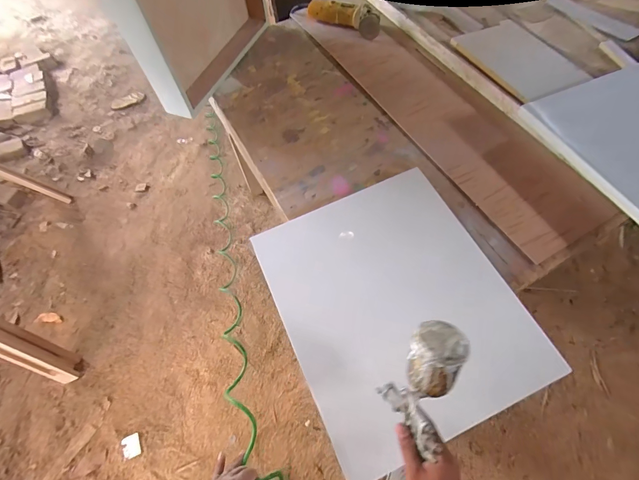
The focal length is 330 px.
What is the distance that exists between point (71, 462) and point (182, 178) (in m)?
1.36

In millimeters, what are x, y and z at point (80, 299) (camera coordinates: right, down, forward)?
(-1132, 281, 1557)

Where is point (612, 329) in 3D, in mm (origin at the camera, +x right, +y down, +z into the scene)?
(1217, 369, 1356)

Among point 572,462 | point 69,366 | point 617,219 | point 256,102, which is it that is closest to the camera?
point 617,219

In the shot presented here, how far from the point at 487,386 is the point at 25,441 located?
1.69m

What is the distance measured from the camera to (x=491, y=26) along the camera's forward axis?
1.05 meters

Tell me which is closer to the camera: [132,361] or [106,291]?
[132,361]

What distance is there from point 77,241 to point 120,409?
86.9 cm

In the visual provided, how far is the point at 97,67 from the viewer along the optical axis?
2.26m

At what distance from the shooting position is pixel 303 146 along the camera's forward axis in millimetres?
925

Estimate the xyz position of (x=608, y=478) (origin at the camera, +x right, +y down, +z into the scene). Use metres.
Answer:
(1.009, 0.830, 1.145)

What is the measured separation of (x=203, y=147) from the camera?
1943 mm

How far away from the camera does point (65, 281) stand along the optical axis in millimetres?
1577

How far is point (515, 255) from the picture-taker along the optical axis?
0.74 meters

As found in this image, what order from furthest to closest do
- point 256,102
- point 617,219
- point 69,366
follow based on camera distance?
point 69,366, point 256,102, point 617,219

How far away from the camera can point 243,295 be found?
1.51 m

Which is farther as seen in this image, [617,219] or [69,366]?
[69,366]

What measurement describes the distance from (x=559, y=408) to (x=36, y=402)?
6.751 ft

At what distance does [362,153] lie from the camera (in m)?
0.90

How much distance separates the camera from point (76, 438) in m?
1.28

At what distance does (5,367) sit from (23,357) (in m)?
0.28

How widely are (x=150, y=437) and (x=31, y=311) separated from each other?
855mm
